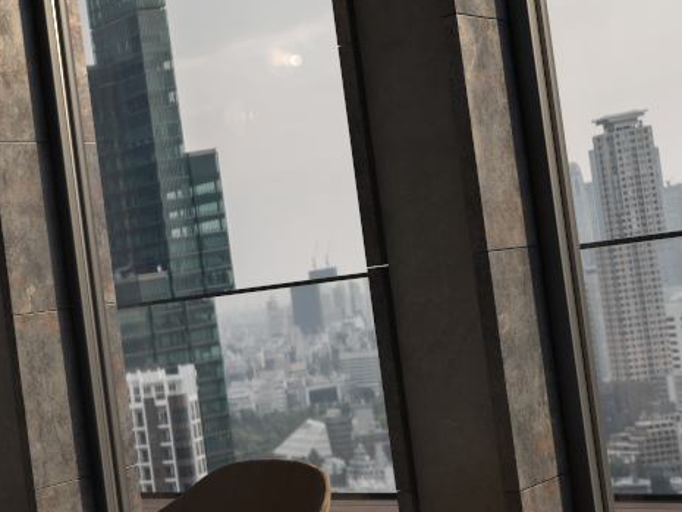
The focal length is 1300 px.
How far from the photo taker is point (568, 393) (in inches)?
135

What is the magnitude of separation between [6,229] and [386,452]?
1566mm

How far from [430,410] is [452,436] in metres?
0.09

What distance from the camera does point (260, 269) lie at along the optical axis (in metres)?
4.10

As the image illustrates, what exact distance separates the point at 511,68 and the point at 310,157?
78cm

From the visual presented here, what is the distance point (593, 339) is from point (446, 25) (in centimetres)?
90

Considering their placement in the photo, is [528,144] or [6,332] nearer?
[528,144]

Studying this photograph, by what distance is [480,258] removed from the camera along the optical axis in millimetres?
3256

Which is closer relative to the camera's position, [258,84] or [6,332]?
[258,84]

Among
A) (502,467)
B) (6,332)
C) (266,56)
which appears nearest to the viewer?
(502,467)

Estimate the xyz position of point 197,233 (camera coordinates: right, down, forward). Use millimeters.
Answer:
(-475, -73, 4266)

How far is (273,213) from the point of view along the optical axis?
406 cm

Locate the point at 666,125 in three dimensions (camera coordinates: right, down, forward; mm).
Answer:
(810, -325, 3248)

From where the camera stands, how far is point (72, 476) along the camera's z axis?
4541 mm

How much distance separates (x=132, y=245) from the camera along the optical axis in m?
4.46

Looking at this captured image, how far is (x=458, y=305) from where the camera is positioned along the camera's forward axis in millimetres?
3341

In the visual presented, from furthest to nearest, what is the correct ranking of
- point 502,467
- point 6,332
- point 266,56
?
point 6,332 > point 266,56 > point 502,467

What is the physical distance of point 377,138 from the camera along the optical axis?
3.46 meters

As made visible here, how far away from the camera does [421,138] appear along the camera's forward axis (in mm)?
3376

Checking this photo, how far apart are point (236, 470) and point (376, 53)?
1.27 m

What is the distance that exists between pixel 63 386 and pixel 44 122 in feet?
3.11

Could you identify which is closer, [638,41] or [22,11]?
[638,41]

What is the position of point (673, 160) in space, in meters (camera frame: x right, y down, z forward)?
(0.83, -0.24, 3.24)
